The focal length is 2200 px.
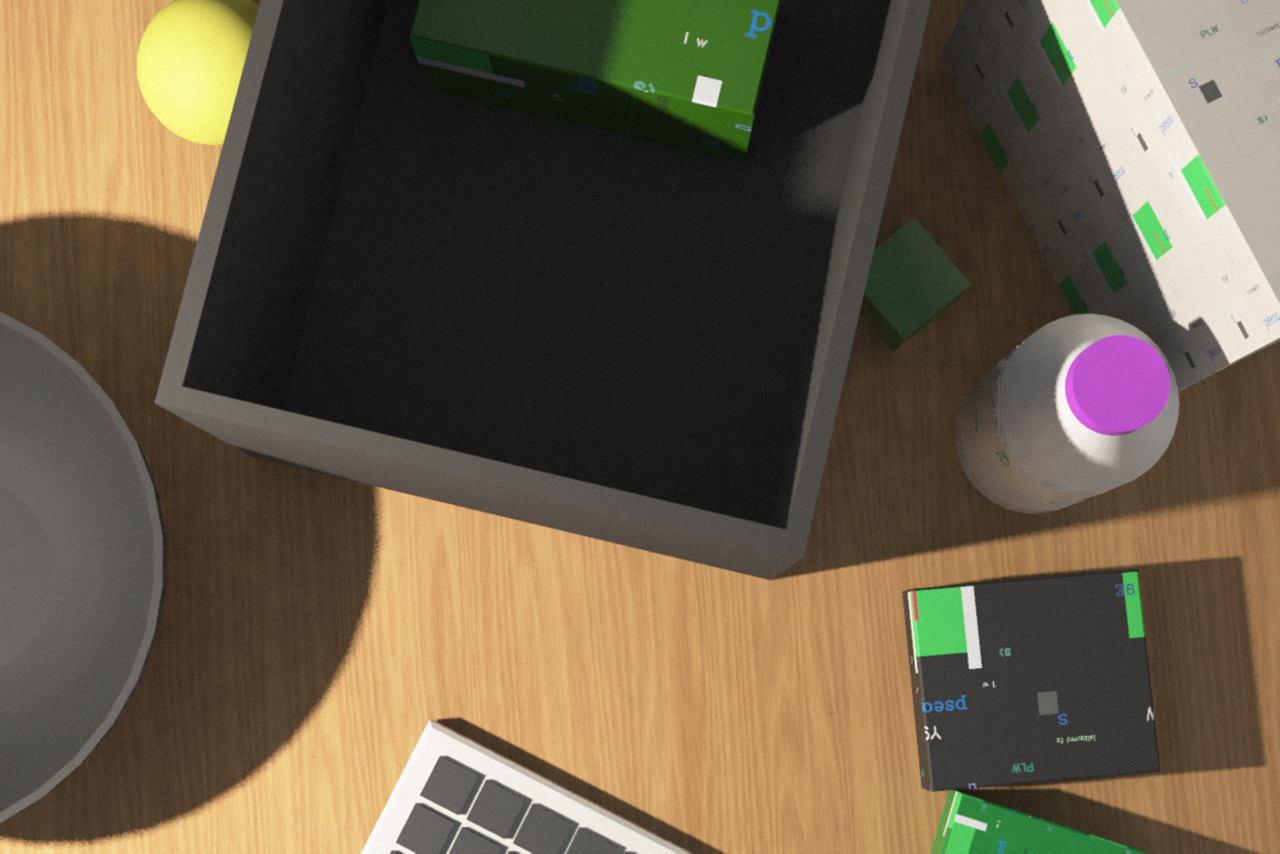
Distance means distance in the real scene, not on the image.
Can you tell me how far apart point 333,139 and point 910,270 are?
0.709 feet

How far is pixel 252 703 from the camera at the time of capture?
0.82 m

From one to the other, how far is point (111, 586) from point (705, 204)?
0.864 ft

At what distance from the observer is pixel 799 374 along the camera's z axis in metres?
0.83

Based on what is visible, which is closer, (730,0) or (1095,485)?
(1095,485)

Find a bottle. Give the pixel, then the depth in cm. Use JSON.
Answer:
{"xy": [1068, 415], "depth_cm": 69.6}

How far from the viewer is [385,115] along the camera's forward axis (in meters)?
0.84

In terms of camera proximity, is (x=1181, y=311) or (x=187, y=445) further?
(x=187, y=445)

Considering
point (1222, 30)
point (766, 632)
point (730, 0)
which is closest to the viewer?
point (1222, 30)

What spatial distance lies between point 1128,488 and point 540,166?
0.832 ft

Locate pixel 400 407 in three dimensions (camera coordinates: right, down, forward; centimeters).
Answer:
(-9.0, -0.7, 83.0)

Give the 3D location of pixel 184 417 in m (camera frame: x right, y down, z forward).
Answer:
(-0.144, -0.003, 0.695)

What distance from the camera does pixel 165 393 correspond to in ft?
2.17

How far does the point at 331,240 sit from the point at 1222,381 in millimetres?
342

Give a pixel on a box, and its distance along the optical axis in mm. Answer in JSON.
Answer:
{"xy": [1030, 680], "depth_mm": 792}

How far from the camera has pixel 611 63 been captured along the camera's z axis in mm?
768

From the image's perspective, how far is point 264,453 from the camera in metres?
0.79

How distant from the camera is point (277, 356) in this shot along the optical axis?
2.610 ft

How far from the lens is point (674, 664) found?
82.2cm
